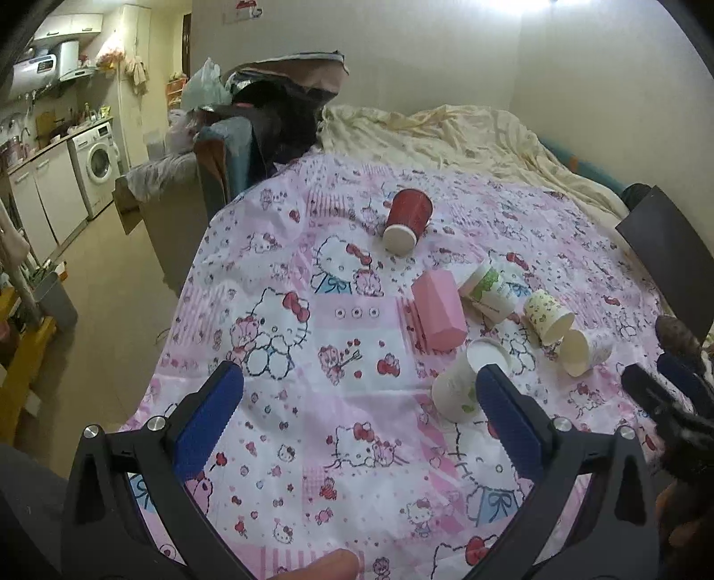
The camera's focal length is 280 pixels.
Hey, can you tell me if the ribbed red paper cup is narrower than 10 centimetres? Yes.
To drag the ribbed red paper cup across to the pink cartoon-print cloth near (335, 449), does it go up or down in the image? Down.
Which way, closer to the camera or farther from it, must the ribbed red paper cup be carried to arrive at the pink cartoon-print cloth near (335, 449)? Closer.
